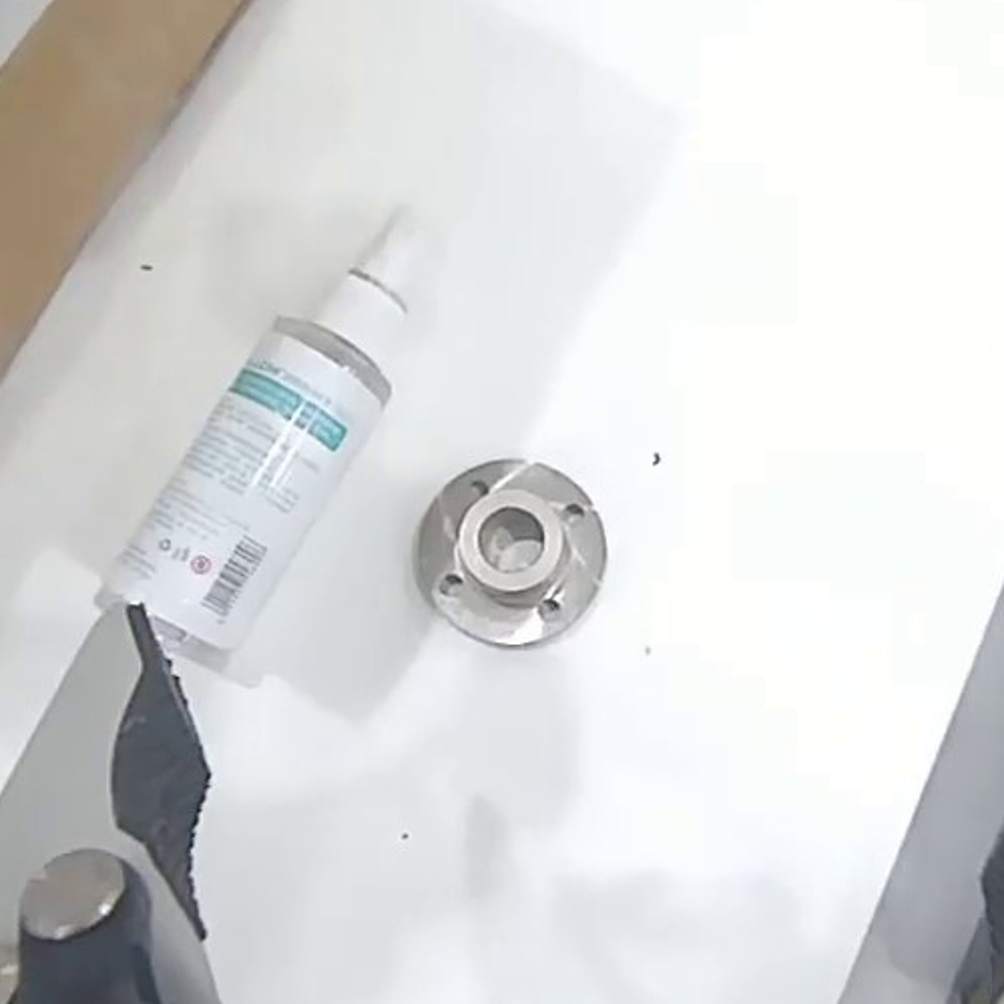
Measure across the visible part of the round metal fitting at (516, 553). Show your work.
Real size ~ 5.7 cm
Endpoints: (414, 553), (605, 553)
Apparent size = 605 - 414 = 191 px
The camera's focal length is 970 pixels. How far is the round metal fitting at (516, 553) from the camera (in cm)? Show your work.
Depth = focal length * real size / apparent size = 970 * 5.7 / 191 = 28.9 cm
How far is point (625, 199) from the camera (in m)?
0.318
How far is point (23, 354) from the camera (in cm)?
29.5
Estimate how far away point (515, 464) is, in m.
0.295
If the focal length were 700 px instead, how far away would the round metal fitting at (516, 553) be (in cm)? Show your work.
Depth = focal length * real size / apparent size = 700 * 5.7 / 191 = 20.9 cm
